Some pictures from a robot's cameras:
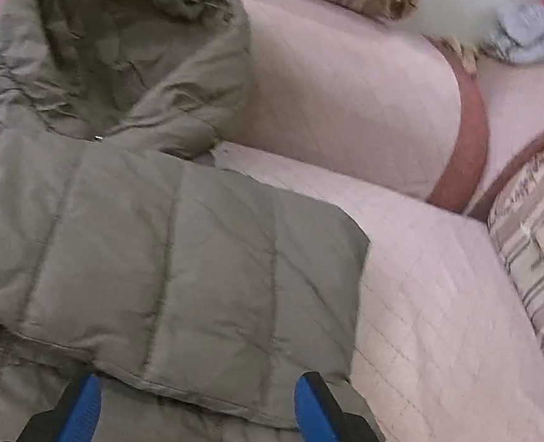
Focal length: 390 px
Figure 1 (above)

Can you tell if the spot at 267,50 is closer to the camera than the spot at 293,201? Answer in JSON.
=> {"answer": false}
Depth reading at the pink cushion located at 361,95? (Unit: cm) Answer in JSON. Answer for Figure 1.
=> {"answer_cm": 50.7}
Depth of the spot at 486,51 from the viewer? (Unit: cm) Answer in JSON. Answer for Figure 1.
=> {"answer_cm": 68.6}
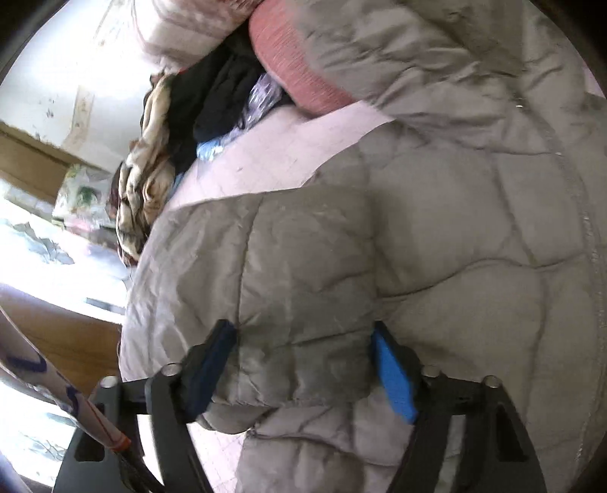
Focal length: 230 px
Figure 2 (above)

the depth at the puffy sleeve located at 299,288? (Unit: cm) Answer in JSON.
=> {"answer_cm": 10.7}
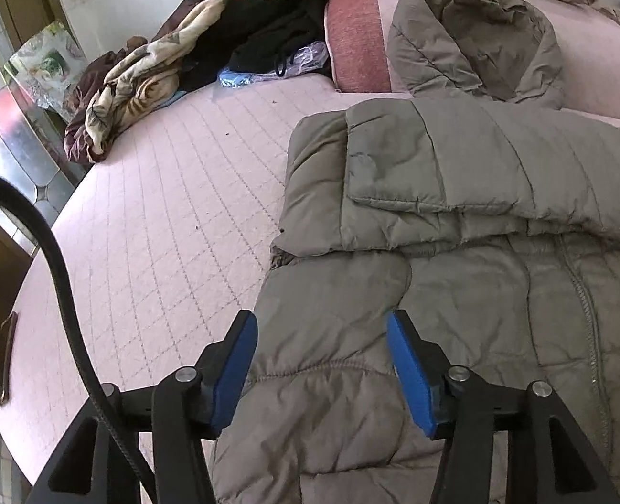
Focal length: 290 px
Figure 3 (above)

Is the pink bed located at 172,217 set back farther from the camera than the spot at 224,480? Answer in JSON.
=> {"answer": true}
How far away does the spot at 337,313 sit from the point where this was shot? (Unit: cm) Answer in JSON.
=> {"answer_cm": 18.4}
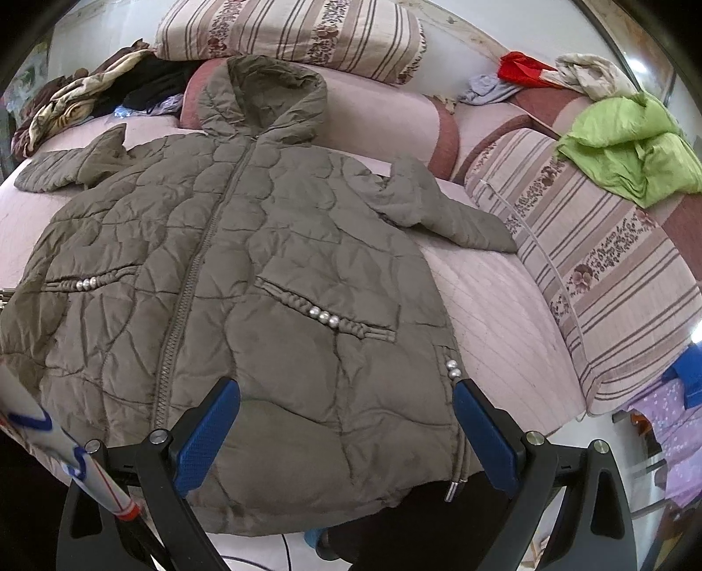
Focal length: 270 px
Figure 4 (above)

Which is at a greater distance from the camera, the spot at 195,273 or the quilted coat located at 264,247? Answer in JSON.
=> {"answer": "quilted coat located at 264,247"}
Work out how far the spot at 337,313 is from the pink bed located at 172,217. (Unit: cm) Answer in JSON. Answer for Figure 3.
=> {"answer_cm": 25.1}
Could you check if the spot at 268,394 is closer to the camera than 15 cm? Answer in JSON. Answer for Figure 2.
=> {"answer": true}
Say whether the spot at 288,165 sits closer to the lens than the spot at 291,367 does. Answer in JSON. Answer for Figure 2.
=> {"answer": false}
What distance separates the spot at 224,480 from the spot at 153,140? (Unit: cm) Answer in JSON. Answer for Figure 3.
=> {"answer_cm": 55.1}
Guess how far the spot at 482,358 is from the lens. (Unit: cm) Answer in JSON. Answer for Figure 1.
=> {"answer_cm": 37.4}
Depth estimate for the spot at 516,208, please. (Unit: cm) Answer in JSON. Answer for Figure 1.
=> {"answer_cm": 55.9}
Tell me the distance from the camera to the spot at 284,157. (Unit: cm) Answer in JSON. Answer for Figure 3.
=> {"answer_cm": 35.9}
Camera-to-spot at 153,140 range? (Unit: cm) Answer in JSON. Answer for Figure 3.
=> {"answer_cm": 47.8}
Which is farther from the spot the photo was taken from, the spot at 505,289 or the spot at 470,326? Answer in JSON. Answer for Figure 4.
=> {"answer": "spot at 505,289"}
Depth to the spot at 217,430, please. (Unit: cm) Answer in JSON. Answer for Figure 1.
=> {"answer_cm": 19.9}
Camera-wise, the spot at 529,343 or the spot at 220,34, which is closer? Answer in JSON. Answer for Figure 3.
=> {"answer": "spot at 529,343"}
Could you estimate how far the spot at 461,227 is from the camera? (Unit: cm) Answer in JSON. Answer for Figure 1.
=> {"answer_cm": 58.6}
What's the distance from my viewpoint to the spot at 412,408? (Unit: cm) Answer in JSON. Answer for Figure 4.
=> {"answer_cm": 19.6}
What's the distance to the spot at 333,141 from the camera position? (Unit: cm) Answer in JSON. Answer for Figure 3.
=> {"answer_cm": 26.3}
